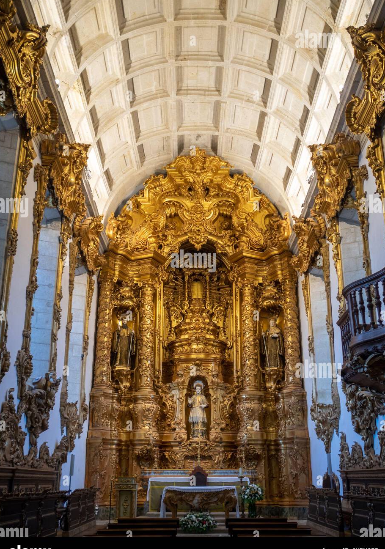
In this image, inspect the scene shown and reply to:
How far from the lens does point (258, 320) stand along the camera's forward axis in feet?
71.7

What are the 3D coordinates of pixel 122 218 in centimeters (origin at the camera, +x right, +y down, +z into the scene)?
(-273, -221, 2213)

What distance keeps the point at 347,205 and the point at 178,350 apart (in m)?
9.48

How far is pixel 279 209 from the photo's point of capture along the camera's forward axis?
22775mm

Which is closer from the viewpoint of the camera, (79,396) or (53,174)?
(53,174)

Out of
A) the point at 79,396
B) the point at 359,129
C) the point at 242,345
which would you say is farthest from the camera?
the point at 242,345

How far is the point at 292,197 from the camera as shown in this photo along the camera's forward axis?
21.3 m

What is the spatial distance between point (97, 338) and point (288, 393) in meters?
7.10

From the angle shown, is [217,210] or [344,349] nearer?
[344,349]

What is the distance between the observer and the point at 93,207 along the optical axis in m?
19.3

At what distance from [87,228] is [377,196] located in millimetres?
9530

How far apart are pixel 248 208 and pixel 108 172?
5.76 m

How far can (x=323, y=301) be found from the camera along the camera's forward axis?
18936 mm

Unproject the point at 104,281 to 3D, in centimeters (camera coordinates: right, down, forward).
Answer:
(-332, 25, 2118)

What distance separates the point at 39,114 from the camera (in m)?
12.3

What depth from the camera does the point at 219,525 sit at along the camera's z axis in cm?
1493

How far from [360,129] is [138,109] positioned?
9260 mm

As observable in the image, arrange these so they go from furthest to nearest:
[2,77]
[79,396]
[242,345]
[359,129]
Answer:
[242,345] > [79,396] > [359,129] > [2,77]

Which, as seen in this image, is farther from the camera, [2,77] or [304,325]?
[304,325]

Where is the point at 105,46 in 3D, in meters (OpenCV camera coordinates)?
(-2.48, -6.48, 16.08)

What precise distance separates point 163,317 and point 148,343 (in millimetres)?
1635

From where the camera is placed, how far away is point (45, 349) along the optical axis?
14166 millimetres

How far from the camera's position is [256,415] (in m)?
19.9
